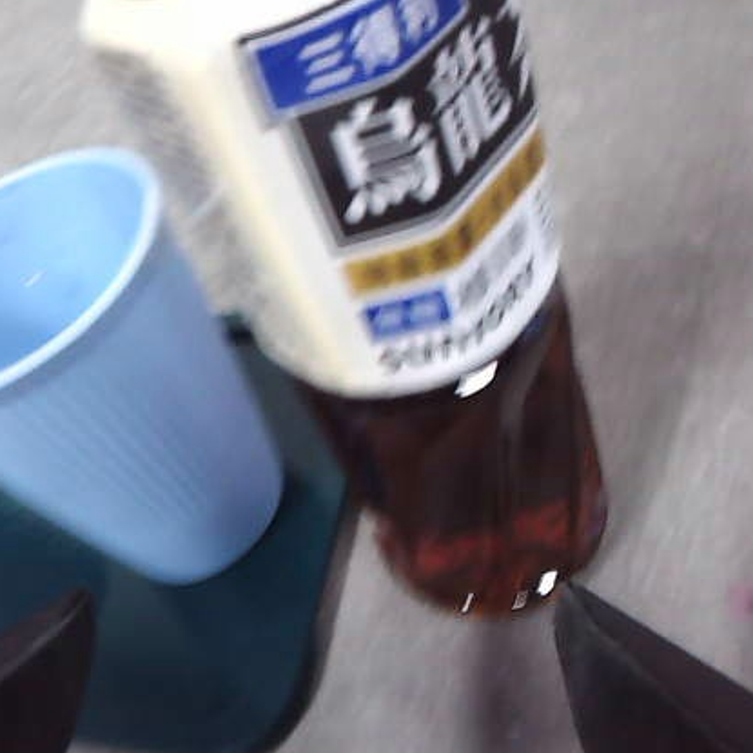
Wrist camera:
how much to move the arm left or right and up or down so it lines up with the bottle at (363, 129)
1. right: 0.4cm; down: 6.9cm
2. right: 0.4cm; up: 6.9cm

2. right: 0.4cm; up: 6.9cm

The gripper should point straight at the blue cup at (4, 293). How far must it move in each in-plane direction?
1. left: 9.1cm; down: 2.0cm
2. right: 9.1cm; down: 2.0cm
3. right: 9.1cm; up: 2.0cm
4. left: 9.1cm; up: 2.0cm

4. left: 9.1cm; up: 2.0cm

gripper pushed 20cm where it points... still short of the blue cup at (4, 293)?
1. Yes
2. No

2. No

